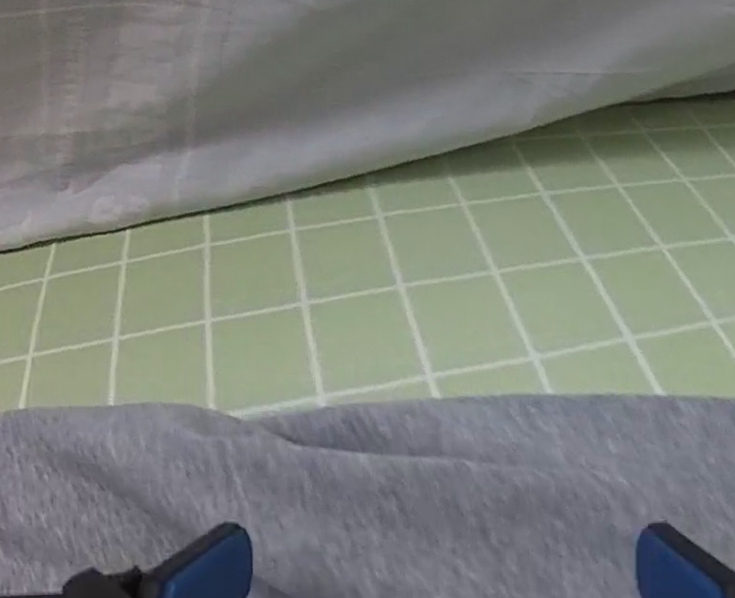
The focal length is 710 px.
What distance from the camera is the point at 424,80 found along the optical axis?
0.300 metres

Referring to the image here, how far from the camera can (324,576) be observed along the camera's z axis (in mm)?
163

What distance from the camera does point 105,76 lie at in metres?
0.288

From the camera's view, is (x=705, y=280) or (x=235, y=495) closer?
(x=235, y=495)

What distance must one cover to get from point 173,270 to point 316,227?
0.064m

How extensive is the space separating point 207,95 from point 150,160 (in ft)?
0.135

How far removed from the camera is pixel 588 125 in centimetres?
35.7

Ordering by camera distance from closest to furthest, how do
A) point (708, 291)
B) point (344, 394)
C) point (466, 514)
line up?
point (466, 514) → point (344, 394) → point (708, 291)

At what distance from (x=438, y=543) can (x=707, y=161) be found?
0.261 meters

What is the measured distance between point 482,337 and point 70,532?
15.4 centimetres

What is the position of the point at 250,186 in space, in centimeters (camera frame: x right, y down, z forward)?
(-5.3, -5.1, 31.4)

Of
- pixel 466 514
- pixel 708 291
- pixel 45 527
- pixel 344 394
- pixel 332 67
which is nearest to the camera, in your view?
pixel 466 514

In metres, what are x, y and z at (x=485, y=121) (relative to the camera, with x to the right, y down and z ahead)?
(0.052, -0.080, 0.311)

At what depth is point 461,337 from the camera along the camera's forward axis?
0.251 m

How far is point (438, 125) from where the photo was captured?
1.020 feet

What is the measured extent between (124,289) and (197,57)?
0.101 metres

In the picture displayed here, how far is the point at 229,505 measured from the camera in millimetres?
176

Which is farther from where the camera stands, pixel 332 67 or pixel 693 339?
pixel 332 67

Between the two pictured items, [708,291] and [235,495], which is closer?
[235,495]

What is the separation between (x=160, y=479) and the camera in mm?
184

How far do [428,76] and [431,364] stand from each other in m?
0.132

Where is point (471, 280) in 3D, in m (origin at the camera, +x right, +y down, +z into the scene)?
(0.040, -0.007, 0.273)

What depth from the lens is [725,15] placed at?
0.912 ft
